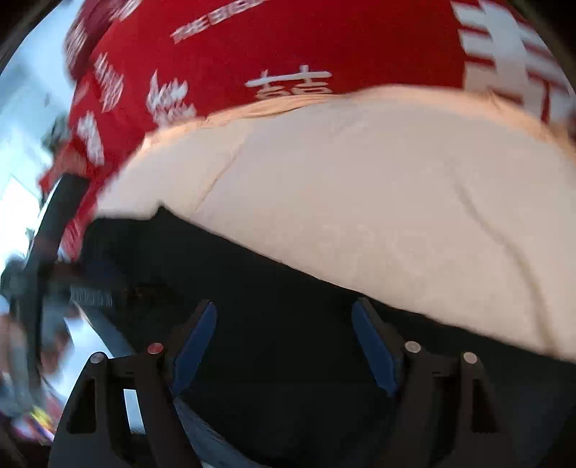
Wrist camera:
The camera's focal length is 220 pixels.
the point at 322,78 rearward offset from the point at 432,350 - 190 mm
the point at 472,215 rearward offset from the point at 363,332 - 27 mm
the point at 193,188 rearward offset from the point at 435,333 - 191 mm
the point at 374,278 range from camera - 134 mm
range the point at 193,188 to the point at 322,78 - 278 mm
